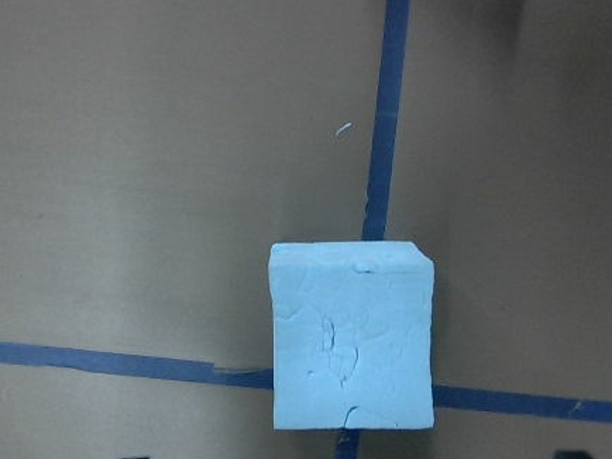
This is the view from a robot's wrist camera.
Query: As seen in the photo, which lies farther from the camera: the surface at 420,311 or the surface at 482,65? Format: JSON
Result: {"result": "surface at 482,65"}
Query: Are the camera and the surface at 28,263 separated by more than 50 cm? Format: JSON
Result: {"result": false}
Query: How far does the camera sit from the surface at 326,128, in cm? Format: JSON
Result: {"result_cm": 27.9}
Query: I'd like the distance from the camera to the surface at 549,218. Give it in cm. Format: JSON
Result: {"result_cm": 28.5}
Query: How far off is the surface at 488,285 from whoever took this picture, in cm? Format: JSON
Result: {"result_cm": 28.8}
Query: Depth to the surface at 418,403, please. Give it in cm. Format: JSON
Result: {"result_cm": 23.1}
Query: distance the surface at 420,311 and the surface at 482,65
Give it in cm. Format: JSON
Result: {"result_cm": 11.5}
